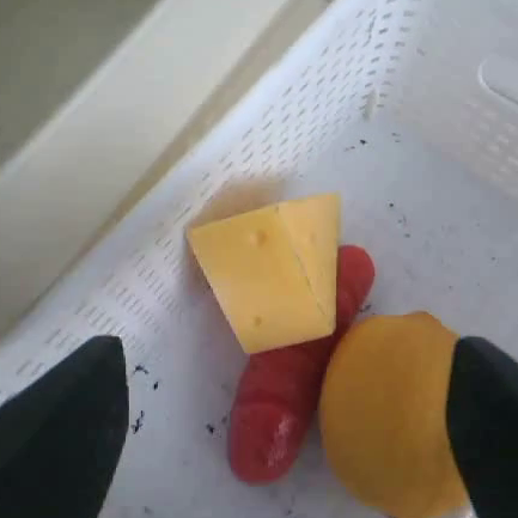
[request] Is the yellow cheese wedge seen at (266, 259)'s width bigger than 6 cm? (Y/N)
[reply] N
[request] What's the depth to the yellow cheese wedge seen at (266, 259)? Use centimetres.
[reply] 18.7
